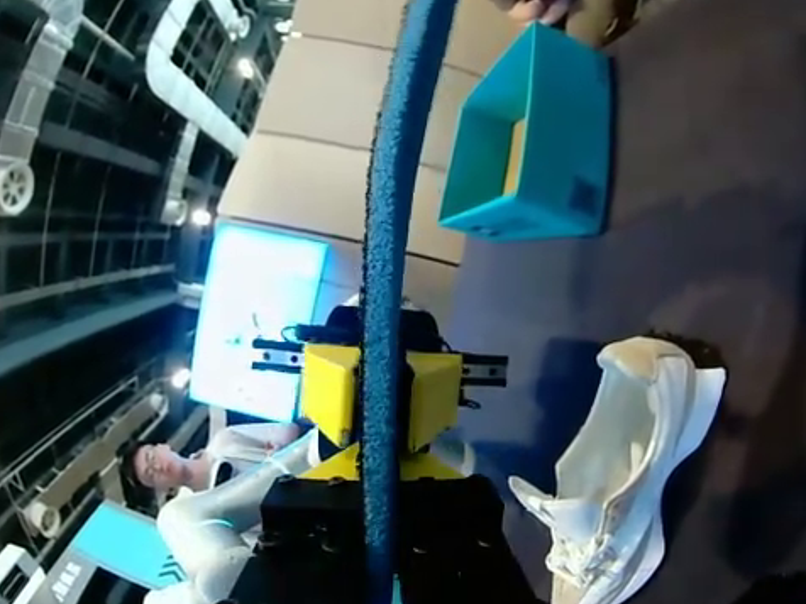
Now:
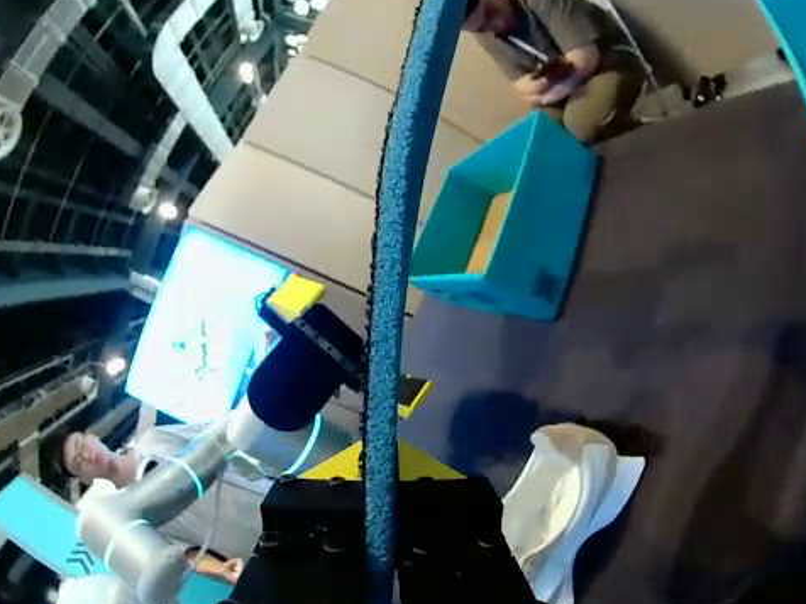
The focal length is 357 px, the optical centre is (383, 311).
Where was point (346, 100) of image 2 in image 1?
[348, 69]
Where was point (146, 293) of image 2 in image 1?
[195, 300]
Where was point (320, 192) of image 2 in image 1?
[344, 162]
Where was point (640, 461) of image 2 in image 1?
[720, 372]
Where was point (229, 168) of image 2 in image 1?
[247, 160]
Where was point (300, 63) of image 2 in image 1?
[293, 45]
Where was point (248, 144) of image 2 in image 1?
[260, 134]
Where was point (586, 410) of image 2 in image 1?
[653, 321]
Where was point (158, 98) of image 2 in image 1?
[164, 115]
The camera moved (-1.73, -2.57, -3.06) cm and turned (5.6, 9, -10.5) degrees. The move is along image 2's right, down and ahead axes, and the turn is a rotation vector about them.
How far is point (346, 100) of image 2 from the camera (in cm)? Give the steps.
Same point in image 1: (348, 69)
Lens distortion: too large to triangulate
Depth: about 212.9 cm
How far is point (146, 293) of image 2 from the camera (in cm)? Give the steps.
Same point in image 1: (195, 300)
Lens distortion: too large to triangulate
Depth: about 526.1 cm
